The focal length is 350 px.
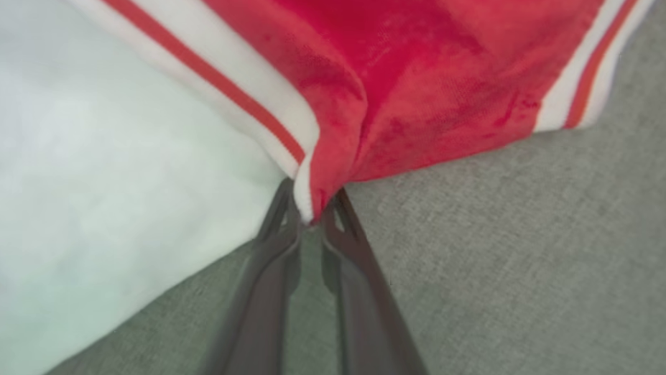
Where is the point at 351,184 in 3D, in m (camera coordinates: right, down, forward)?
(0.005, -0.001, 0.099)

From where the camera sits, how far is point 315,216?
0.287 ft

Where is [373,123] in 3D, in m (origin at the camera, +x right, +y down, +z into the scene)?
(0.010, -0.016, 0.088)

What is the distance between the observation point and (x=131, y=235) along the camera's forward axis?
0.085 metres

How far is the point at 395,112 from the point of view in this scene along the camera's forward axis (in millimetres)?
88

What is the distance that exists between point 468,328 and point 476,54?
0.078 meters

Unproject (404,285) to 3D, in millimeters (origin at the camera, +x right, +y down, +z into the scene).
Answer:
(20, 28, 105)

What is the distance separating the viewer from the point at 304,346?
10.3 cm

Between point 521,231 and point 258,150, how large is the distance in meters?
0.079

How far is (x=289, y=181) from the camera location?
9.0cm

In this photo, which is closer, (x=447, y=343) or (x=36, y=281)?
(x=36, y=281)

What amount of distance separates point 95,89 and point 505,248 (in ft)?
0.399

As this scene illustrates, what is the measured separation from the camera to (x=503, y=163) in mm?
104

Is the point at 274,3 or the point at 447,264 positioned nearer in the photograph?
the point at 274,3

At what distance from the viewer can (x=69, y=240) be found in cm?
8.4

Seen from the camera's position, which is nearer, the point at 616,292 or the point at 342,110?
the point at 342,110

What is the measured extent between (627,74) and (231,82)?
0.371 ft

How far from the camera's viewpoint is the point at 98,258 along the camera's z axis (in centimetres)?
8.5

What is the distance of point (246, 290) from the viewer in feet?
0.218

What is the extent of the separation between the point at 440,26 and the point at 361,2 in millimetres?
20

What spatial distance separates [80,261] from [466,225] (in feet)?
0.343
